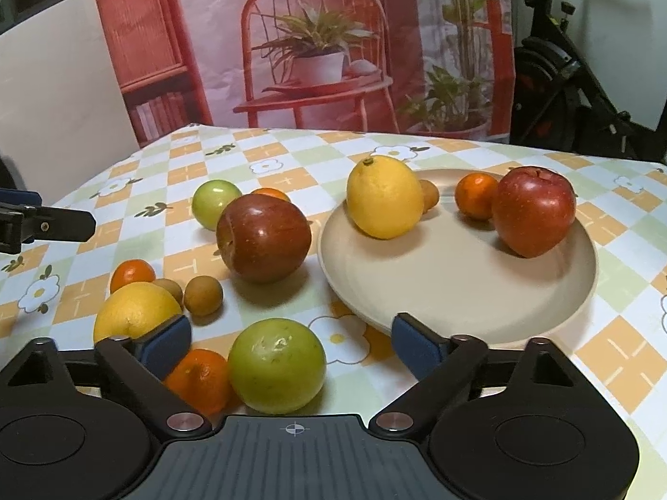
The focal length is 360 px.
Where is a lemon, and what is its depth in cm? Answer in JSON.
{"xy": [384, 197], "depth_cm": 23.0}
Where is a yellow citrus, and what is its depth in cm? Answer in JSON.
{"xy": [136, 311], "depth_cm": 16.9}
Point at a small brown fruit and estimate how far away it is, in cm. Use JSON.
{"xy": [429, 195], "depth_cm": 26.8}
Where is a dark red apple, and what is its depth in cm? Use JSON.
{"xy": [263, 237], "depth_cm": 21.9}
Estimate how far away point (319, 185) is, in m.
0.367
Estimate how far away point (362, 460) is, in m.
0.048
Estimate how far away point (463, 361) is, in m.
0.077
